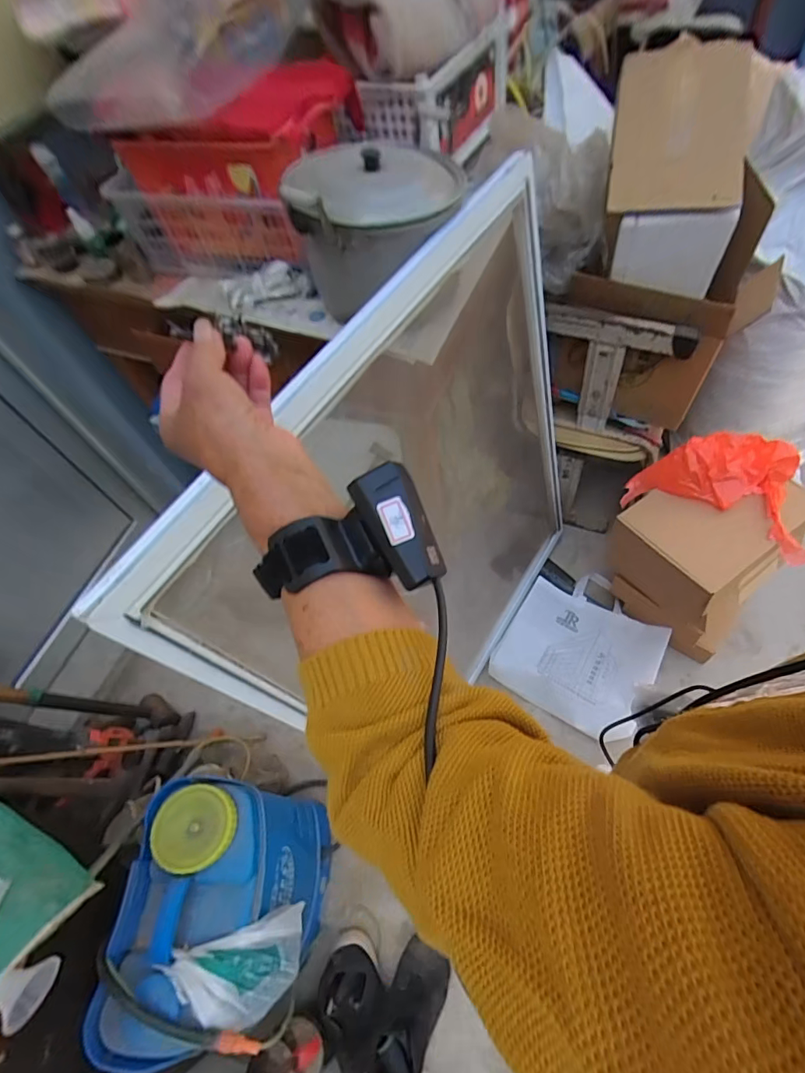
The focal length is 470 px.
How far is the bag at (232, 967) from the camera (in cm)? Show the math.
Endpoints: (163, 974), (302, 917)
Real span ~ 22.9 cm
Span in pixels = sqrt((302 - 163)**2 + (974 - 917)**2) = 150 px
Distance = focal length * real span / span in pixels = 470 * 22.9 / 150 = 71.8 cm
